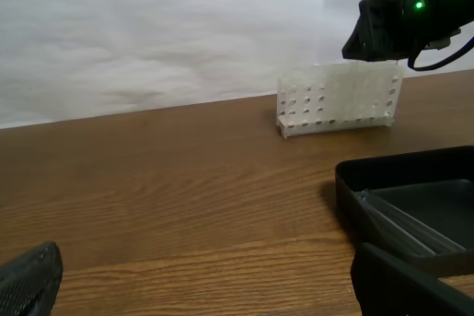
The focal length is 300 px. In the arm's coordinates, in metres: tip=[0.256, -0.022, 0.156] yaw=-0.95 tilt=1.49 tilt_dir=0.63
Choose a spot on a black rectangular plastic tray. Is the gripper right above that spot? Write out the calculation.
Black rectangular plastic tray: pixel (443, 183)
Going straight down, the gripper lands: below the image
Offset right in the image ~ 0.262 m
Offset up in the image ~ 0.222 m
Image right, in the arm's axes = (cos(yaw), sin(yaw)) = (cos(-0.95), sin(-0.95)) = (0.582, -0.813)
Image up, in the arm's axes = (-sin(yaw), cos(yaw)) = (0.813, 0.582)
Move = offset right * image right + offset up * image up = 0.262 * (0.582, -0.813) + 0.222 * (0.813, 0.582) = (0.333, -0.084) m
New position = tip + move = (0.256, -0.022) + (0.333, -0.084) = (0.589, -0.106) m
Length of the move = sqrt(0.333**2 + (-0.084)**2) = 0.343 m
Lined up (within 0.02 m)? 0.343 >= 0.02, so no
